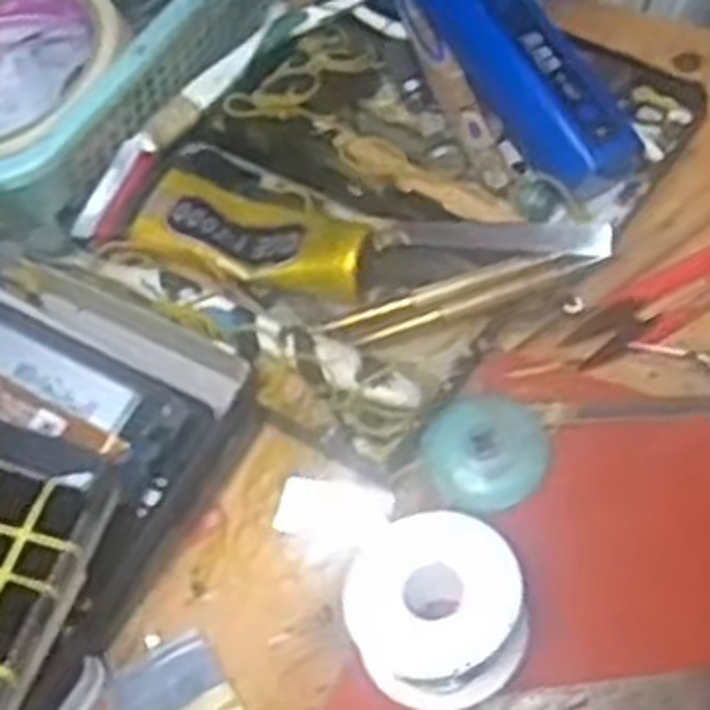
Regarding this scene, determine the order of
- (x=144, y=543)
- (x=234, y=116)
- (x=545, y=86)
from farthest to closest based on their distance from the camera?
(x=234, y=116) > (x=545, y=86) > (x=144, y=543)

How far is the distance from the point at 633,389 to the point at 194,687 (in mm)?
183

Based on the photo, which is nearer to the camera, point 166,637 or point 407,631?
point 407,631

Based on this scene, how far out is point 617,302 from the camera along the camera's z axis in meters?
0.489

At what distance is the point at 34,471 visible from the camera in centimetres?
41.4

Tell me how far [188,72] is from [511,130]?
13.6 centimetres

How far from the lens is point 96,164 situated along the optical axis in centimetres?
52.7

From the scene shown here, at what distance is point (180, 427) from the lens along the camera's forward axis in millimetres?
455

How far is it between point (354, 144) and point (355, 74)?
1.66 inches

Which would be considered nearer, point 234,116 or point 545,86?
point 545,86

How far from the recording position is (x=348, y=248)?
0.496 metres

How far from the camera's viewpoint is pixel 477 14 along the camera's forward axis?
50.7 cm

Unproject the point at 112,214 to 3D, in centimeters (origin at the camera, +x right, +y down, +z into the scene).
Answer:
(-9.5, -5.5, 52.3)

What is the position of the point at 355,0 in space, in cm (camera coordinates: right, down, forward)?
(0.0, -15.4, 56.5)

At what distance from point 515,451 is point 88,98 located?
20.6 centimetres

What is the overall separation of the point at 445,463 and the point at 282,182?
0.151 metres

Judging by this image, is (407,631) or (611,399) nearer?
(407,631)

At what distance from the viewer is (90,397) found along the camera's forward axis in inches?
18.46

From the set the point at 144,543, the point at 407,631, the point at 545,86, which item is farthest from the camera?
the point at 545,86

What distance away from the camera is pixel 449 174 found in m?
0.520

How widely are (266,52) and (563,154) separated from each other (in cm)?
13.7

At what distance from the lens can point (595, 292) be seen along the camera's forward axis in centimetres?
49.1

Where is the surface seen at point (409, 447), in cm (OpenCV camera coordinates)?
(1.9, 3.2, 46.5)
